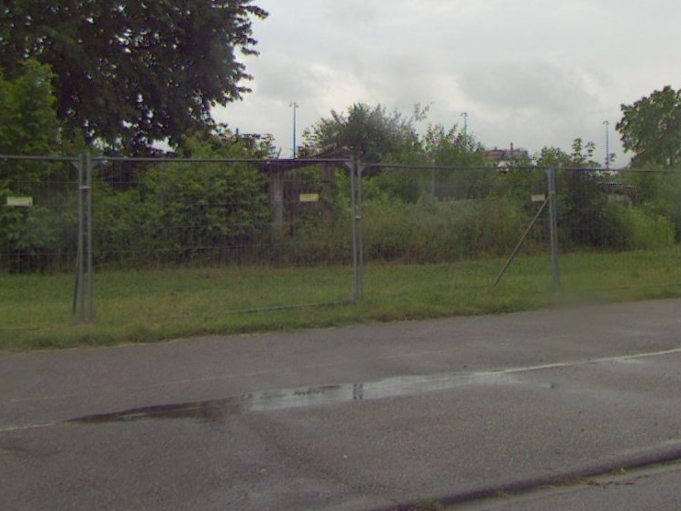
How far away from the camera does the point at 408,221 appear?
2085cm

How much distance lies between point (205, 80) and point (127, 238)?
40.7 feet

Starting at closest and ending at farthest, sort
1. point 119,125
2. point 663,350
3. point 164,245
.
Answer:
point 663,350 < point 164,245 < point 119,125

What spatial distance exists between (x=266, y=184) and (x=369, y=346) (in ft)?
38.9

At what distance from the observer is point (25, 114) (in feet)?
55.6

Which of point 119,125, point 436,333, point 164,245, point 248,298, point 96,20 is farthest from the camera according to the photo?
point 96,20

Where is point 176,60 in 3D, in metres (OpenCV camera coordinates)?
(-4.94, -5.63, 26.82)

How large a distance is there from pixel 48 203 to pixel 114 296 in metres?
5.72

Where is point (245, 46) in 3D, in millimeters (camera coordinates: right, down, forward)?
(-2882, -6072, 26935)

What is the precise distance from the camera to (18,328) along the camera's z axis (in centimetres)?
899

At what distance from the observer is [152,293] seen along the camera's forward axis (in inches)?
497

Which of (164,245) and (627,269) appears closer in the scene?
(627,269)

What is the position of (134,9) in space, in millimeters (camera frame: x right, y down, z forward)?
(-5556, -6354, 23930)

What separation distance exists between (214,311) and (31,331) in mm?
2020

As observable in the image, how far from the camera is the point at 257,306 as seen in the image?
10420 millimetres

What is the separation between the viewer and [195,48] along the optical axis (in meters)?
29.8

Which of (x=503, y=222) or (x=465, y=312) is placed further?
(x=503, y=222)

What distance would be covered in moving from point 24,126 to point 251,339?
387 inches

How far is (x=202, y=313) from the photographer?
395 inches

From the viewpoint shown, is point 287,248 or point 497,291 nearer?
point 497,291

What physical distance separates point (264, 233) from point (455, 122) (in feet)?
35.9

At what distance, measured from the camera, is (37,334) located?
355 inches

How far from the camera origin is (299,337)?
9096mm
